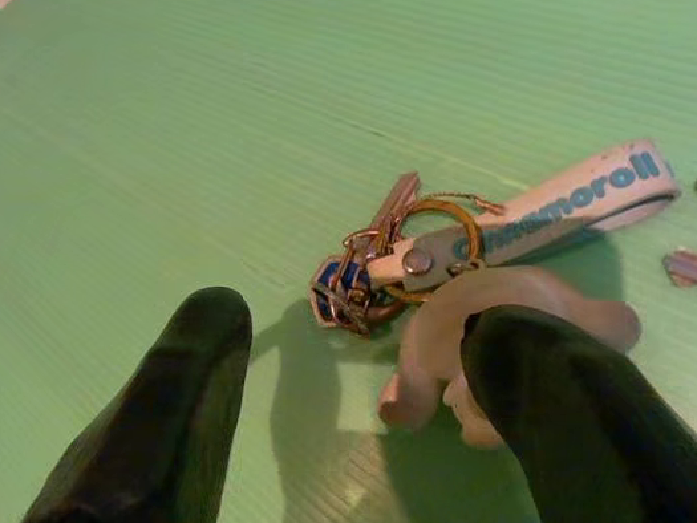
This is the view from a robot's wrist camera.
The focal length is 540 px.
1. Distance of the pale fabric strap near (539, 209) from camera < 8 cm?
No.
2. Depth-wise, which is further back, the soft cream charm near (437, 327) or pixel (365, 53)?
Pixel (365, 53).
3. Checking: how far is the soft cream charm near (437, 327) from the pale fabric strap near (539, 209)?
3.7 cm.
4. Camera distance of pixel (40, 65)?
25.7 cm.
